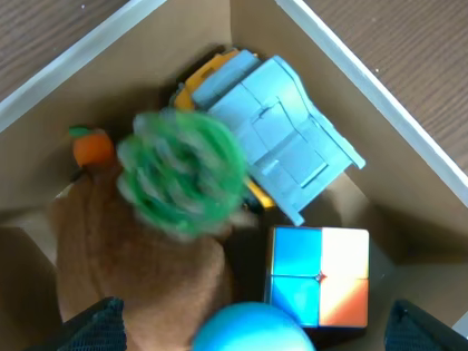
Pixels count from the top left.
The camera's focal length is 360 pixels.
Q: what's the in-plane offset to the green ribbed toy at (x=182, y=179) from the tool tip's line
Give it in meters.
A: 0.026 metres left, 0.012 metres up
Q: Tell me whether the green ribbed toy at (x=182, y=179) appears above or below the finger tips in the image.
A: above
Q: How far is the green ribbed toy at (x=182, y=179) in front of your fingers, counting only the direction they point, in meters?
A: 0.061 metres
